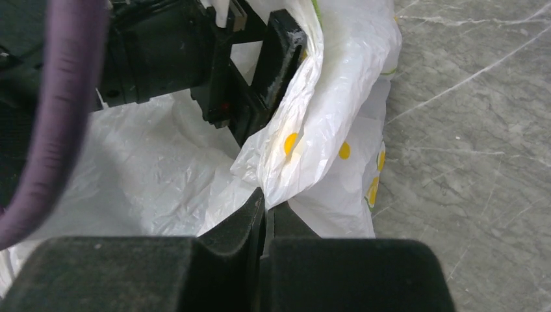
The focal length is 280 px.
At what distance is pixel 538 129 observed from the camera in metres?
0.287

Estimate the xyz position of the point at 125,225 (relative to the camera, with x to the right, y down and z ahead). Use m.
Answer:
(-0.144, 0.065, 0.259)

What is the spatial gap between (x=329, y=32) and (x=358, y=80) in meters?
0.034

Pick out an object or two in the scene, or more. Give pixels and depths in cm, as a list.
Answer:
- bag (338, 84): 14.6 cm

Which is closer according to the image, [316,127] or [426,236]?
[316,127]

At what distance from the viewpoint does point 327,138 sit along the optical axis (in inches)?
5.38

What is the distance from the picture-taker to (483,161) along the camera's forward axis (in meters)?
0.289

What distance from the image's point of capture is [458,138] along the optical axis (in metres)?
0.294

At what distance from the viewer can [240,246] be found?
0.067 metres

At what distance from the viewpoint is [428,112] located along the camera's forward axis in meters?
0.301

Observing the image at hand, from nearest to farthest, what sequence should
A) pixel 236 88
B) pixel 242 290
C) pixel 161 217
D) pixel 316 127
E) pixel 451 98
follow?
pixel 242 290 < pixel 316 127 < pixel 236 88 < pixel 161 217 < pixel 451 98

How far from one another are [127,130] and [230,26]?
0.589ft

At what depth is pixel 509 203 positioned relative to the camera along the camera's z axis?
28.1cm

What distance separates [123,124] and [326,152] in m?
0.216

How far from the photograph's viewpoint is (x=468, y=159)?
0.291m

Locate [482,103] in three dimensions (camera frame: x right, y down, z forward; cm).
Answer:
(21.4, -5.5, 29.6)

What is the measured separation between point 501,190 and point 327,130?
9.99 inches

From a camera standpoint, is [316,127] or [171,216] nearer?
[316,127]
